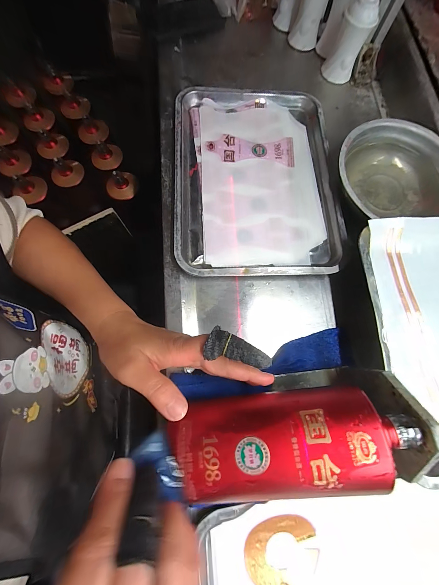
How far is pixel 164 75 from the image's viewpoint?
0.51 metres

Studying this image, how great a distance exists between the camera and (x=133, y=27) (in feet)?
1.89

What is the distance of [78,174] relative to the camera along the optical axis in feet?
1.97

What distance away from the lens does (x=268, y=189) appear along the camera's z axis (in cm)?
38.0

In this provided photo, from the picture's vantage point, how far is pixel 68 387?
0.844ft

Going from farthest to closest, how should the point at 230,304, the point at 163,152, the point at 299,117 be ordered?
1. the point at 299,117
2. the point at 163,152
3. the point at 230,304

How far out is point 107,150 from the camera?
611 millimetres

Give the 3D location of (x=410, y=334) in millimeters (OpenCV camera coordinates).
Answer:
(238, 52, 284)

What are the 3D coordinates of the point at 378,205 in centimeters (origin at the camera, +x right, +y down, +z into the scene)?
(26.6, -14.6, 38.4)

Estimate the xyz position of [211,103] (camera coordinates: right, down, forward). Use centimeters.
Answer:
(-1.3, -33.5, 41.3)

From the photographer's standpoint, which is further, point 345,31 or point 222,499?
point 345,31

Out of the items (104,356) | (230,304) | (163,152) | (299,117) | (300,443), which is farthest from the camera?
(299,117)

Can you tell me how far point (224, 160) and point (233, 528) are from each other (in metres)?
0.50

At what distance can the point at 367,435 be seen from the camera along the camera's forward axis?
0.17m

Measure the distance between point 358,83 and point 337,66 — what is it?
5.7 cm

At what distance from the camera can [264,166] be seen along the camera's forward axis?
392mm

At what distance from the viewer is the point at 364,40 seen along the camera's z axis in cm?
41.0

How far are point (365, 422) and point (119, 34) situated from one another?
3.152ft

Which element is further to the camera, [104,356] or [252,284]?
[252,284]

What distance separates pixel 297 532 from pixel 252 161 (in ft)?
1.68

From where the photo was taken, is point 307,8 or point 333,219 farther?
point 307,8

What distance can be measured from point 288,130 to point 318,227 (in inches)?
7.69

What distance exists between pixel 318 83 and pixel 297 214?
30.1 centimetres
